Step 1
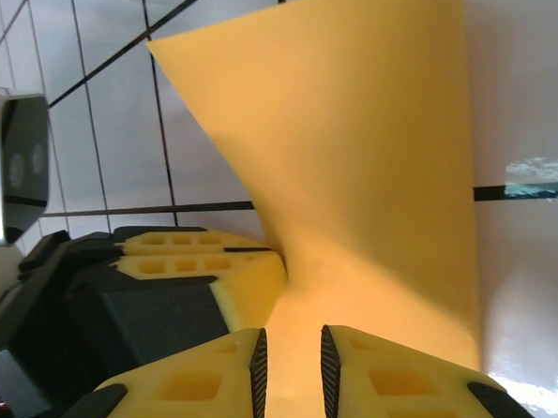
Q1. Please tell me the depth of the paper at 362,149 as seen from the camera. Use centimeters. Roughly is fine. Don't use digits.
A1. Twelve centimetres.

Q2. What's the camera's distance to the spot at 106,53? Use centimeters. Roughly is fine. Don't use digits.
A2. Twenty-five centimetres.

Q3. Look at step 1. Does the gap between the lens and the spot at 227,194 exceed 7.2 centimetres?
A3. Yep.

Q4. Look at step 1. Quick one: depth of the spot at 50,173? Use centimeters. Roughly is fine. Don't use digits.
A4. Thirty-seven centimetres.

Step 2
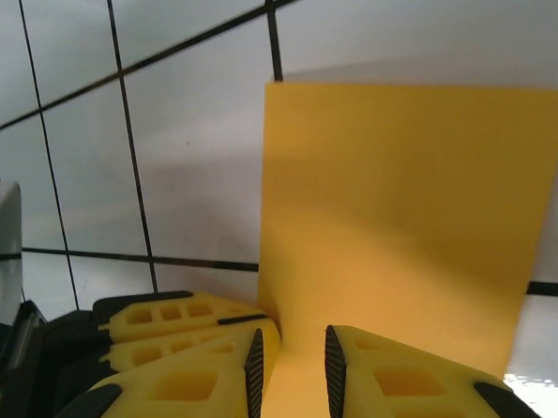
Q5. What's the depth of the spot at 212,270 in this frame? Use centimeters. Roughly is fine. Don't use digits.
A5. Eighteen centimetres.

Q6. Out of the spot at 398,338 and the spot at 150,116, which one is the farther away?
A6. The spot at 150,116.

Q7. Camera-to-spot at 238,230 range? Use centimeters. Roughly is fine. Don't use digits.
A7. Sixteen centimetres.

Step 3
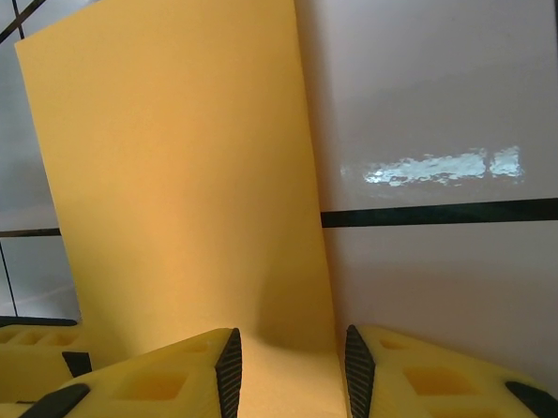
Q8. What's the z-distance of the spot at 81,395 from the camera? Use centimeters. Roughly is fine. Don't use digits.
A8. Six centimetres.

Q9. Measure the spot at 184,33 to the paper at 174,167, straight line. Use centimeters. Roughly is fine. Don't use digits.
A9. Three centimetres.

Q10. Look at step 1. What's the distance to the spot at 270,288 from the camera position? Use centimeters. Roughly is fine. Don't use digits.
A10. Fifteen centimetres.

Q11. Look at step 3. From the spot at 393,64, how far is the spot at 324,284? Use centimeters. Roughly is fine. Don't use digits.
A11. Five centimetres.

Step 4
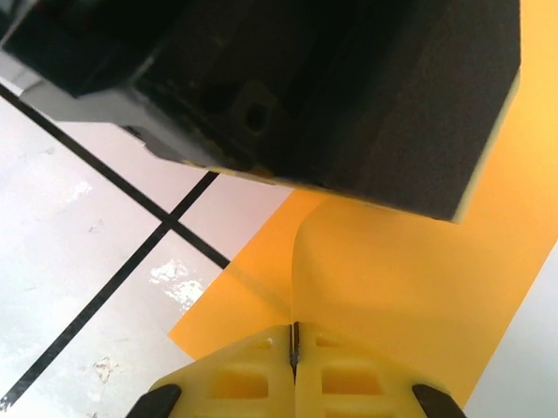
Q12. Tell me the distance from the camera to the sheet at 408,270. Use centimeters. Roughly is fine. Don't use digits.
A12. Fourteen centimetres.

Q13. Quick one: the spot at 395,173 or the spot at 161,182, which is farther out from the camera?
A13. The spot at 161,182.

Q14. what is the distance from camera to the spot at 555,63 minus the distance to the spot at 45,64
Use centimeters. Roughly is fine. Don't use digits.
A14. Thirteen centimetres.

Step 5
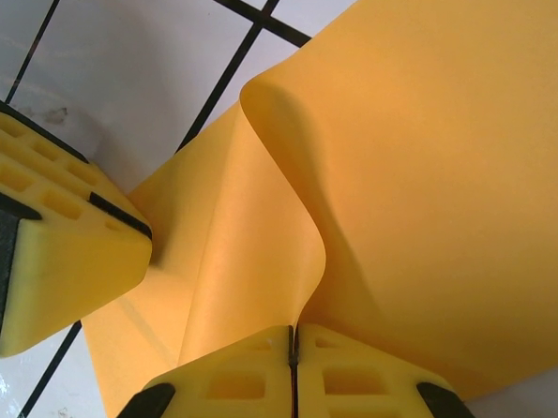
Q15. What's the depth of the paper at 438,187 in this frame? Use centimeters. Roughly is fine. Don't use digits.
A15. Eight centimetres.

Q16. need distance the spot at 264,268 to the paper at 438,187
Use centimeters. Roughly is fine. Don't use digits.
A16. Five centimetres.

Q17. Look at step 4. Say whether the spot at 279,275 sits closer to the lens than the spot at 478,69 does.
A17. Nope.

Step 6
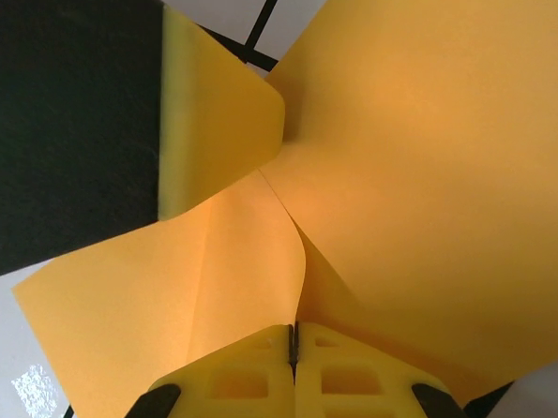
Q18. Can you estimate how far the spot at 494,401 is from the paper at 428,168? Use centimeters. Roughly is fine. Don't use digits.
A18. Five centimetres.

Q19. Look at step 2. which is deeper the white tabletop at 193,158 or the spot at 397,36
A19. The white tabletop at 193,158.

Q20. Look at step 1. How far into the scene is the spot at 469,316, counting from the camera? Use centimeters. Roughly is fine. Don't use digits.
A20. Eleven centimetres.

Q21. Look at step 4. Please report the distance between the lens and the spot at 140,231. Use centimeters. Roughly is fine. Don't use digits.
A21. Thirteen centimetres.

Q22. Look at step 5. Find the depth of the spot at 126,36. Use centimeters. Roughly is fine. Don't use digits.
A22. Fourteen centimetres.

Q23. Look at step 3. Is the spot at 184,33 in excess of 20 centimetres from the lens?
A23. Nope.

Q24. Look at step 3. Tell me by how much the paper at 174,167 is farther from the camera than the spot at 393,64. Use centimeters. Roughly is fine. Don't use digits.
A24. Three centimetres.

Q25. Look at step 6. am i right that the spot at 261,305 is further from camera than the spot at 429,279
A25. Yep.

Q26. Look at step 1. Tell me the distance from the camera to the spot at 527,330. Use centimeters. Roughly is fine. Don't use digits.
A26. Ten centimetres.

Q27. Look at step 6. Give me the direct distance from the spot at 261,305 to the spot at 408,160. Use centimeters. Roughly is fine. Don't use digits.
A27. Five centimetres.

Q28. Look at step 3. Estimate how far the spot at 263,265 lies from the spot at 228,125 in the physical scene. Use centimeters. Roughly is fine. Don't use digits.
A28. Four centimetres.

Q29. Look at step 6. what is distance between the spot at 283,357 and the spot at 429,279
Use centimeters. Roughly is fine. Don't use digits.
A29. Four centimetres.

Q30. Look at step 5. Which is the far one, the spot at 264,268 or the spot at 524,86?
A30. The spot at 264,268.

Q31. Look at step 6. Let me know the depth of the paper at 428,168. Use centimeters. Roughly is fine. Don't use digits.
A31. Eight centimetres.

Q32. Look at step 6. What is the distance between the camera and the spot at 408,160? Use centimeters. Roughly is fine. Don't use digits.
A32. Nine centimetres.

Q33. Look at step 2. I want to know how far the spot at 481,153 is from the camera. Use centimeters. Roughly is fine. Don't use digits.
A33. Ten centimetres.

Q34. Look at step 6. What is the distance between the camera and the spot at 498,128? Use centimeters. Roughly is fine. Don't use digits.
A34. Eight centimetres.

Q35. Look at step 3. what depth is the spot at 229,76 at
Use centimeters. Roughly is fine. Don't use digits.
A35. Nine centimetres.

